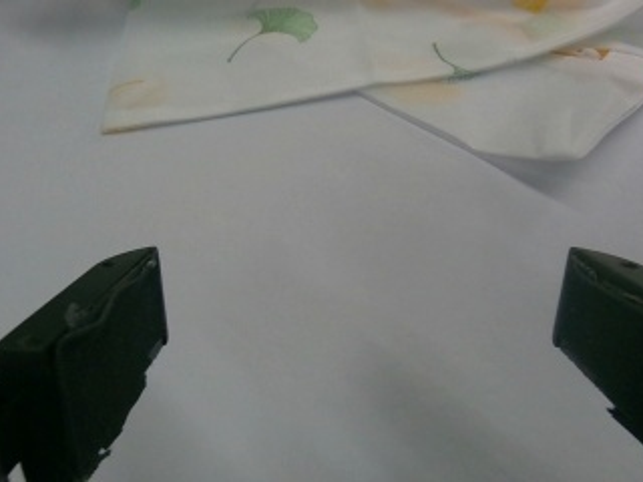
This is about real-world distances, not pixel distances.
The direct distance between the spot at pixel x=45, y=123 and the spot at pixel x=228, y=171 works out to 13.0 centimeters.
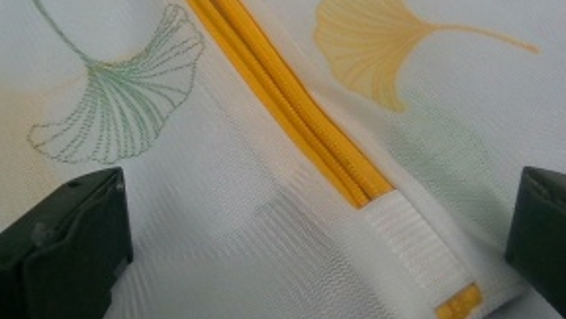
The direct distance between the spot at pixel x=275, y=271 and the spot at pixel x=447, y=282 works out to 3.2 centimeters.
